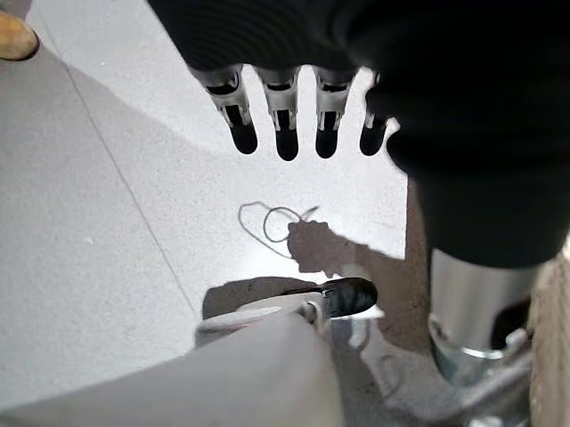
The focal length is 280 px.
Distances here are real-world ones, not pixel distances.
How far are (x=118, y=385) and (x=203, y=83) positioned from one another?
12.3 centimetres

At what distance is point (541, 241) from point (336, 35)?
0.07 metres

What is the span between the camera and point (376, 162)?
2.005 ft

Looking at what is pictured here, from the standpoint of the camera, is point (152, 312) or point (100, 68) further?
point (100, 68)

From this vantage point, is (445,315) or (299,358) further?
(299,358)

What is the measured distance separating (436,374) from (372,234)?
11.42 inches

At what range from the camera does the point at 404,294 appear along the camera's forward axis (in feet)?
1.82

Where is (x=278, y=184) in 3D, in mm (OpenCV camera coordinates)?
(-27, -96, 596)

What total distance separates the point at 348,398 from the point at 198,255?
1.305 ft

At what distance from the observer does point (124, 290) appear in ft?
1.82

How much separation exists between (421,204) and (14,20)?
895 mm

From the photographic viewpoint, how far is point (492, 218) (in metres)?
0.07

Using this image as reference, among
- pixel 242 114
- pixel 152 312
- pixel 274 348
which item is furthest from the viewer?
pixel 152 312

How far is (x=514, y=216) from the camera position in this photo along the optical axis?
6.8 centimetres

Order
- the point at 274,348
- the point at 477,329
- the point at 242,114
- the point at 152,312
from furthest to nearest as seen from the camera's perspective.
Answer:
the point at 152,312 > the point at 274,348 > the point at 242,114 > the point at 477,329

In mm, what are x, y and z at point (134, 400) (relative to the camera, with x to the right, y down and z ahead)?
(-59, 66, 106)

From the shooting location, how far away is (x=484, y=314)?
0.319 ft

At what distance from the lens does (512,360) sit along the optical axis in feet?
1.78

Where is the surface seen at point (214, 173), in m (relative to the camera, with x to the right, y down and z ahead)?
(-0.165, -0.119, 0.598)

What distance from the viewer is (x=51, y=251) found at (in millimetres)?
567

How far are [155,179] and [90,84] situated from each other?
10.91 inches

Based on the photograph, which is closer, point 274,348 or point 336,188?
point 274,348

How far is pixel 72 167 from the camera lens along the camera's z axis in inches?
23.66
